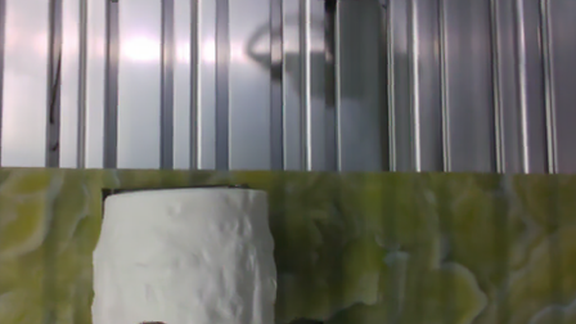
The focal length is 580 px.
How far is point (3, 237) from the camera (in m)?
0.40
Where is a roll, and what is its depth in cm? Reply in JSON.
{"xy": [181, 256], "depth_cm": 29.1}
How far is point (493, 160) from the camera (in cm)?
42.5
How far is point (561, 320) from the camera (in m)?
0.41
